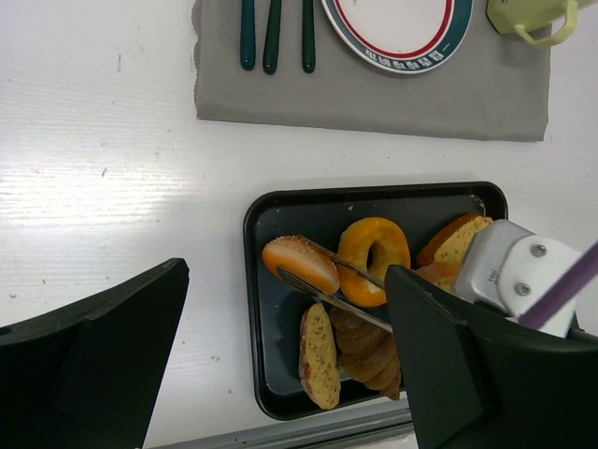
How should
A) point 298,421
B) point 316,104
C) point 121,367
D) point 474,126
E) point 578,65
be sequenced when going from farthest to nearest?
point 578,65, point 474,126, point 298,421, point 316,104, point 121,367

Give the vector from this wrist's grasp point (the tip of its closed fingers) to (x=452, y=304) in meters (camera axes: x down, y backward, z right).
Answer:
(0.004, 0.050, 0.048)

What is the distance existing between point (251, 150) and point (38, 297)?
0.239 m

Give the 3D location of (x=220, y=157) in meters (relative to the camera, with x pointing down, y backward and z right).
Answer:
(-0.071, -0.369, -0.078)

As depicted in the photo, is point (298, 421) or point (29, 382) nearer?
point (29, 382)

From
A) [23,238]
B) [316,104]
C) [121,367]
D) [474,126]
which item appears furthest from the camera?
[474,126]

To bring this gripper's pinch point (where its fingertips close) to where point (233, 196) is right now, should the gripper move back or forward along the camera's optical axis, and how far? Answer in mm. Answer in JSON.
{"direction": "forward", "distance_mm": 226}

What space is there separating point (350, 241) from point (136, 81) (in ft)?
0.856

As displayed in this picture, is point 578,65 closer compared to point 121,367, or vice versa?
point 121,367

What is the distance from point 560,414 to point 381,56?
41.0cm

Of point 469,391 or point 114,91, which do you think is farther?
point 114,91

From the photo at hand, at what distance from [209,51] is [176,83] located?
4.4cm

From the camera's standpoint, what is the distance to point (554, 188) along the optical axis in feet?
1.719

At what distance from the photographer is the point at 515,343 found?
68 mm

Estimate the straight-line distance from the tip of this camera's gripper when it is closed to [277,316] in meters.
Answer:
0.260

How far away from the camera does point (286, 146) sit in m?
0.391

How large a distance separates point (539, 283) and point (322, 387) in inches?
10.33

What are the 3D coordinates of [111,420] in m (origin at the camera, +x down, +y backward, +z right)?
(0.048, -0.091, -0.047)

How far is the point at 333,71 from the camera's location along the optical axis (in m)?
0.394

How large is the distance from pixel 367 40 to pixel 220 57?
0.541 feet

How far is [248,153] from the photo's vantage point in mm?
378

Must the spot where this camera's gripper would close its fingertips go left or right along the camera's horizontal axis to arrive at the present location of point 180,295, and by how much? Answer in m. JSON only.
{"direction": "left", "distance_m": 0.040}

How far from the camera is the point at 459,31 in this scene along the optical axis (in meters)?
0.427

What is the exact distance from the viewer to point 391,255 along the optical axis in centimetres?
40.3

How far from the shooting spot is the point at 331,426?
439mm

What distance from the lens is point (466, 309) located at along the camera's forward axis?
0.317ft

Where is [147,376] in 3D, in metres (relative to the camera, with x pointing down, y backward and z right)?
(0.046, -0.112, -0.047)
